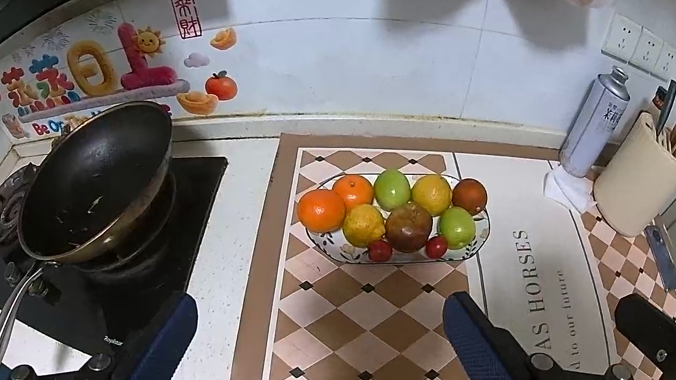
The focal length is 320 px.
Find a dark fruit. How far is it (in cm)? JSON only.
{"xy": [410, 223], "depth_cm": 40.0}
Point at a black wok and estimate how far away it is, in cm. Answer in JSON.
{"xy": [104, 173], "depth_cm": 48.7}
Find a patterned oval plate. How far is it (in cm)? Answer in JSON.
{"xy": [331, 244], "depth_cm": 44.6}
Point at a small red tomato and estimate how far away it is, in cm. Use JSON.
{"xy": [378, 249], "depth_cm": 40.0}
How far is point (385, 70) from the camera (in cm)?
49.5
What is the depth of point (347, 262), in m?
0.439
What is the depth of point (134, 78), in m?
0.519
